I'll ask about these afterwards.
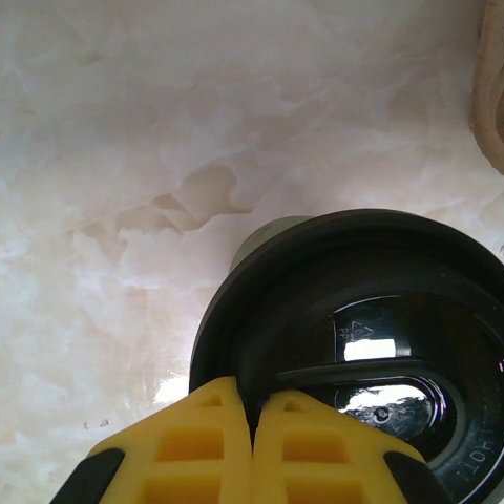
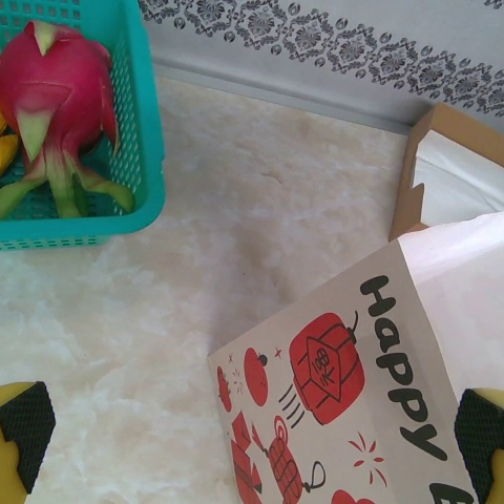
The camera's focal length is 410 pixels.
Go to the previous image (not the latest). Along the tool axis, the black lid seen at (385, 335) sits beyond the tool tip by 0.7cm.
